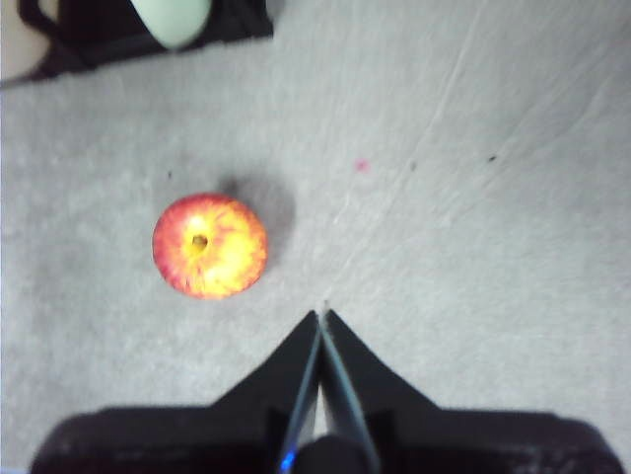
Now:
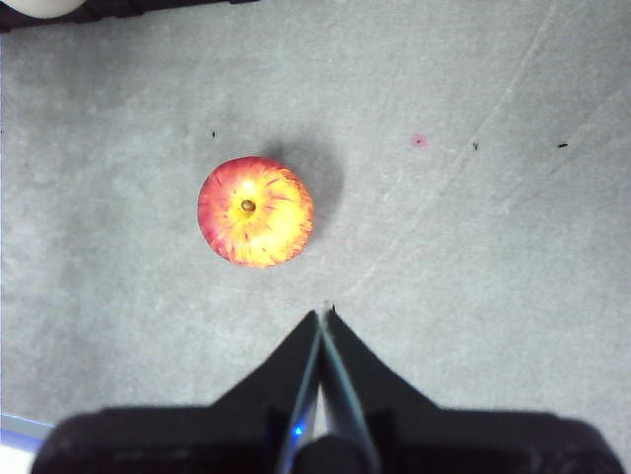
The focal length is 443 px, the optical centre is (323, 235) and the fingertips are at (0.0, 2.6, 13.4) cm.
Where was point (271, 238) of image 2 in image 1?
[223, 269]
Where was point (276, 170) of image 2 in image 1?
[224, 204]
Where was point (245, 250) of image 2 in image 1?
[200, 283]
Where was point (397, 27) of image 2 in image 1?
[332, 63]
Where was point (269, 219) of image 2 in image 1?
[220, 251]
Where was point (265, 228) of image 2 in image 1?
[217, 260]
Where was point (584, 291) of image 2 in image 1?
[527, 294]
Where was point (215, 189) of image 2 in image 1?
[167, 227]
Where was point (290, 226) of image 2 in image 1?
[241, 256]
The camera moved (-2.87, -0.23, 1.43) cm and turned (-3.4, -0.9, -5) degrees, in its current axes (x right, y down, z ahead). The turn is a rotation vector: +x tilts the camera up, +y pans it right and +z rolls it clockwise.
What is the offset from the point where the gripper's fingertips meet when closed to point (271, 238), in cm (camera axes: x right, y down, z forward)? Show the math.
In image 1: (223, 269)
Lens distortion: small
With the camera's turn undone = (223, 269) rotated by (3.4, 0.9, 5) degrees = (229, 234)
Shift in x = 229 - 271 = -42 px
Pixels from centre = 229 - 323 = -94 px
Depth = (focal length × move right - pixels from centre × move ahead) / shift = (443 × (-2.87) - (-94) × 1.43) / (-42) = (-1271.41 - (-134.42)) / (-42) = -1136.99 / (-42) = 27.1 cm
Right of the camera = (x - centre x) × depth / focal length = (271 - 323) × 27.1 / 443 = -3.2 cm
Down from the camera = (y - centre y) × depth / focal length = (238 - 235) × 27.1 / 443 = 0.2 cm
Offset = (right, down, depth) - fingertips = (-3.2, 0.2, 27.1) - (0.0, 2.6, 13.4) = (-3.2, -2.4, 13.7) cm
Would the fingertips close on that exact spot? no
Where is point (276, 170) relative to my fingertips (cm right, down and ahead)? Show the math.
In image 1: (224, 204)
Lens distortion: small
With the camera's turn undone = (224, 204) rotated by (3.4, 0.9, 5) degrees = (235, 169)
Shift in x = 235 - 276 = -41 px
Pixels from centre = 235 - 323 = -88 px
Depth = (focal length × move right - pixels from centre × move ahead) / shift = (443 × (-2.87) - (-88) × 1.43) / (-41) = (-1271.41 - (-125.84)) / (-41) = -1145.57 / (-41) = 27.9 cm
Right of the camera = (x - centre x) × depth / focal length = (276 - 323) × 27.9 / 443 = -3.0 cm
Down from the camera = (y - centre y) × depth / focal length = (170 - 235) × 27.9 / 443 = -4.1 cm
Offset = (right, down, depth) - fingertips = (-3.0, -4.1, 27.9) - (0.0, 2.6, 13.4) = (-3.0, -6.7, 14.5) cm
Would the fingertips close on that exact spot? no
